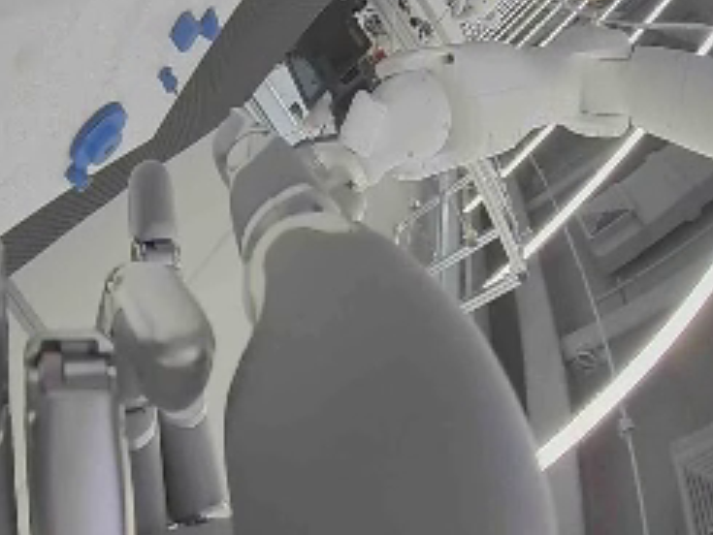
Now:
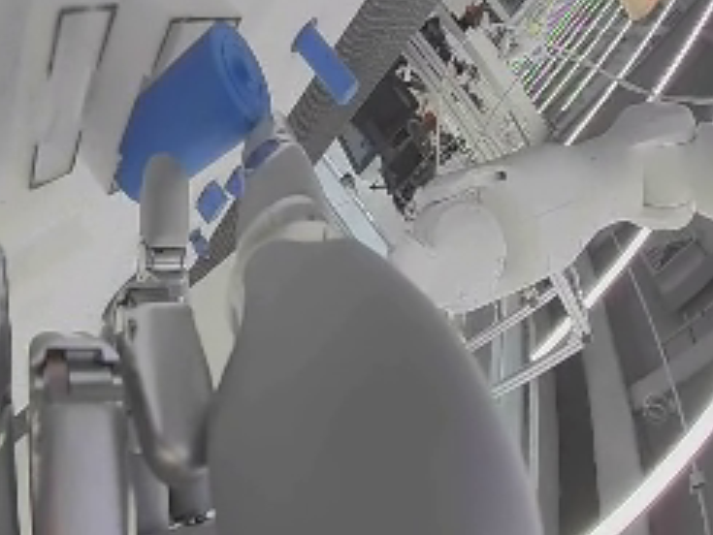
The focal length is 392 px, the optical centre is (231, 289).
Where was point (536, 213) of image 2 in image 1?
[480, 92]
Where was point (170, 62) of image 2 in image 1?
out of view
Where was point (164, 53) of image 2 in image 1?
out of view
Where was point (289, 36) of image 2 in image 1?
out of view
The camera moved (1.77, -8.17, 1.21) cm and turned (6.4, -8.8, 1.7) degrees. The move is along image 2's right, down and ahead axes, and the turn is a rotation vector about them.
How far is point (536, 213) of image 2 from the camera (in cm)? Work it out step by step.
Match in image 1: (480, 92)
Lens distortion: too large to triangulate
Estimated depth ≈ 31.2 cm
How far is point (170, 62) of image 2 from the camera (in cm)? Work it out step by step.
Match in image 1: out of view, so can't triangulate
Estimated depth ≈ 12.1 cm
